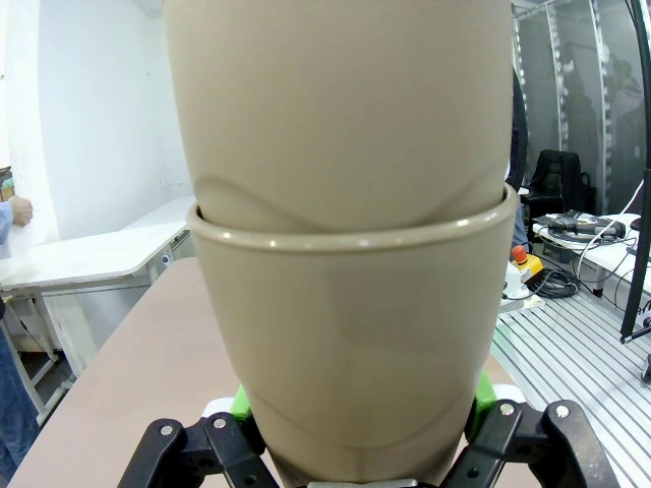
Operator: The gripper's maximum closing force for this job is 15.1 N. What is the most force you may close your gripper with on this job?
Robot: I may close my gripper with at most 15.1 N.
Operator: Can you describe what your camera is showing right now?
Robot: My gripper is around two stacked beige cups above a light brown surface, with white tables, a black chair, cables and part of a person in the background.
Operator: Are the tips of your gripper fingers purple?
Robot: No, they're green.
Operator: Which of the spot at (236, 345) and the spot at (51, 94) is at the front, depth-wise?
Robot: The spot at (236, 345).
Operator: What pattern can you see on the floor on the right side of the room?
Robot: The floor there has parallel stripes or grooves running along it.
